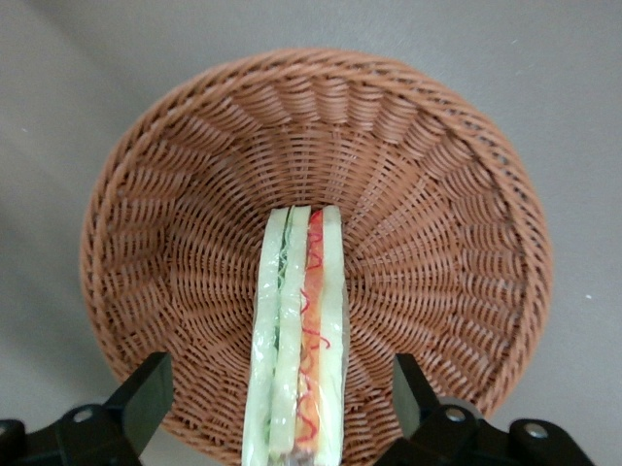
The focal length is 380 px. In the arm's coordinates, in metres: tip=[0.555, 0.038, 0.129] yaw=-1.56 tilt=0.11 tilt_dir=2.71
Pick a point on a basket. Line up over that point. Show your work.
Basket: at (282, 128)
Going straight down, the gripper lands at: (295, 307)
Gap right in the image ≈ -0.011 m
Gap up in the image ≈ 0.098 m
Image right, in the arm's axes = (cos(yaw), sin(yaw)) = (cos(-1.56), sin(-1.56)) = (0.011, -1.000)
Image up, in the arm's axes = (-sin(yaw), cos(yaw)) = (1.000, 0.011)
Move = gap right · image right + gap up · image up = -0.011 · (0.011, -1.000) + 0.098 · (1.000, 0.011) = (0.098, 0.012) m
New position = tip + move = (0.555, 0.038) + (0.098, 0.012) = (0.653, 0.050) m
Distance to move = √(0.098² + 0.012²) = 0.099 m
Lined up before the move (within 0.02 m)? 0.099 ≥ 0.02, so no
